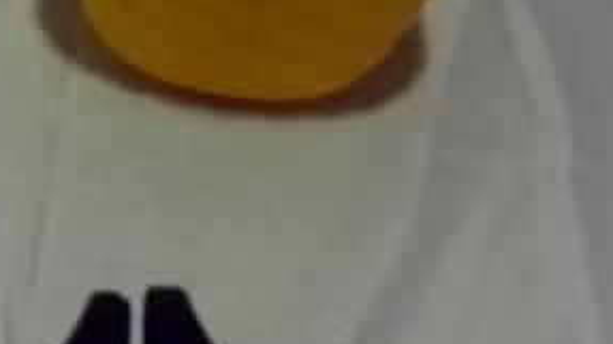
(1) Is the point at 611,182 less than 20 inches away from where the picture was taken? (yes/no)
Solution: yes
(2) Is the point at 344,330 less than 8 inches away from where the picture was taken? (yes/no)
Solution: no
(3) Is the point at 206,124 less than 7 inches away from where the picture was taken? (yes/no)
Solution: no
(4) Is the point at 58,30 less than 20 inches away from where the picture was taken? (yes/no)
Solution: yes
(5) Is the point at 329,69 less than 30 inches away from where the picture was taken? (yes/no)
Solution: yes
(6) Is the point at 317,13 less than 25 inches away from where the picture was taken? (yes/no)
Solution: yes
